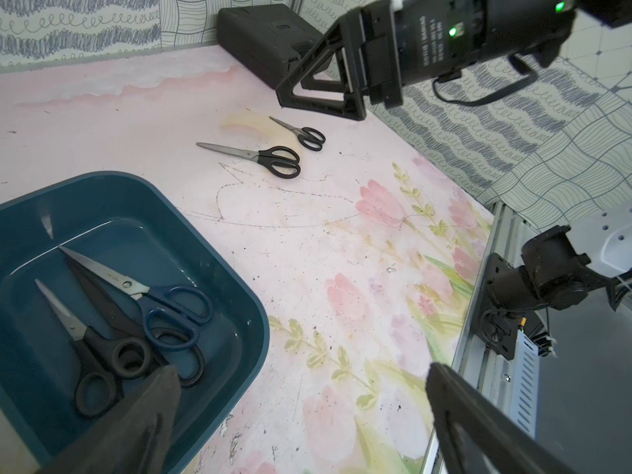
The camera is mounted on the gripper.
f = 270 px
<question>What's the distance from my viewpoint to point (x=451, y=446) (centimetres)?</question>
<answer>The camera is 8.8 centimetres from point (x=451, y=446).</answer>
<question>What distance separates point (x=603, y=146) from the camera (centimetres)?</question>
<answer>53.4 centimetres.</answer>
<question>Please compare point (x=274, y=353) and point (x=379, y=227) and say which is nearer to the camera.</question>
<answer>point (x=274, y=353)</answer>
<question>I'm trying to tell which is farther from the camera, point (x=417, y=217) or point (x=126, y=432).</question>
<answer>Point (x=417, y=217) is further.</answer>
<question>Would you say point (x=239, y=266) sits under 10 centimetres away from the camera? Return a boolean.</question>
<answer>False</answer>
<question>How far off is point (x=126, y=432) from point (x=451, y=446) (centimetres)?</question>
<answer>Approximately 9.5 centimetres.</answer>
